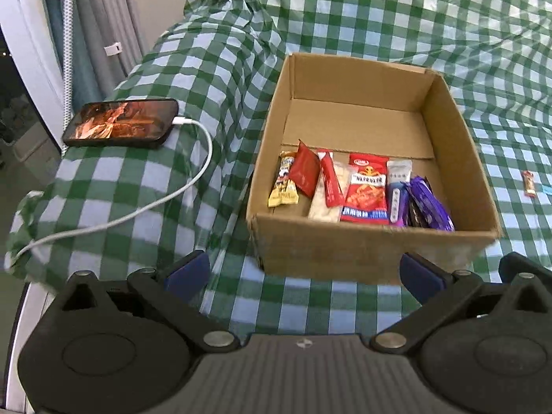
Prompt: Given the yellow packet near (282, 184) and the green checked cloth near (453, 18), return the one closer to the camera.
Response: the yellow packet

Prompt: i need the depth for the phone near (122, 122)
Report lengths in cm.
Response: 29.5 centimetres

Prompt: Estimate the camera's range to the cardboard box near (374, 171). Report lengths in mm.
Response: 433 millimetres

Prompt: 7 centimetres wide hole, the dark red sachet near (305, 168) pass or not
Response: yes

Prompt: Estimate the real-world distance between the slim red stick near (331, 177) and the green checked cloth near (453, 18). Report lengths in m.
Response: 0.508 metres

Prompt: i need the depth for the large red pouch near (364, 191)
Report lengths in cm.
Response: 40.6 centimetres

